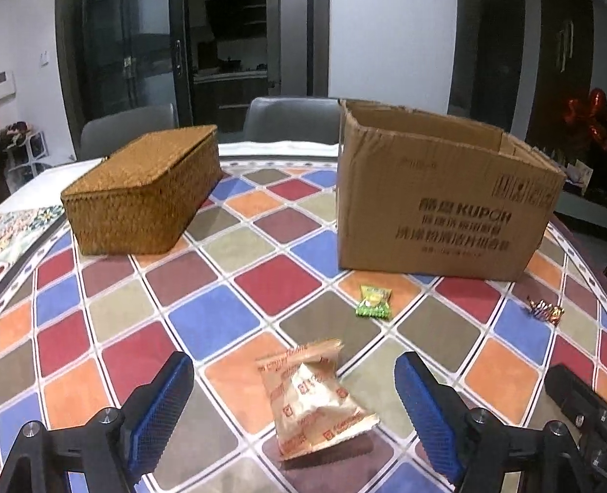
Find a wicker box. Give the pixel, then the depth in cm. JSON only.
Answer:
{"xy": [142, 193], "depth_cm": 28.3}

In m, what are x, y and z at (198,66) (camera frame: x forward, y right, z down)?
(3.091, -1.267, -2.286)

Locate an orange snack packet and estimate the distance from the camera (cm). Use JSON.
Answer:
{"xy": [315, 402], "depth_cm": 16.1}

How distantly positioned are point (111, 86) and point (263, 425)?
1.928m

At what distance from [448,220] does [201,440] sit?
27.5 cm

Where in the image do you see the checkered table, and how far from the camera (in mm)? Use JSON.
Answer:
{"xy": [220, 246], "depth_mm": 340}

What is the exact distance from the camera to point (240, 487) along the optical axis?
0.138 m

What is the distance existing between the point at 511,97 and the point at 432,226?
112.98 inches

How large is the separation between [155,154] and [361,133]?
28.9 cm

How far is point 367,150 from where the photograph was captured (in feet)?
0.748

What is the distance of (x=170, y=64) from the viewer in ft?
4.172

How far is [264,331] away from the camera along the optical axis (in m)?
0.244

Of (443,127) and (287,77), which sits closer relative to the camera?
(443,127)

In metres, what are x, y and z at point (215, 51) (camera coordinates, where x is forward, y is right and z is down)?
(2.999, -1.034, -2.419)

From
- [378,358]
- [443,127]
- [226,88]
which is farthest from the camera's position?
[226,88]

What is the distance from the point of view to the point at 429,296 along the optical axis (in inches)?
11.05

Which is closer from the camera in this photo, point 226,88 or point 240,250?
point 240,250

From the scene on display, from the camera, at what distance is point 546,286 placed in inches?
11.51

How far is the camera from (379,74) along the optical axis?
118.5cm

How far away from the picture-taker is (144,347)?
8.75 inches
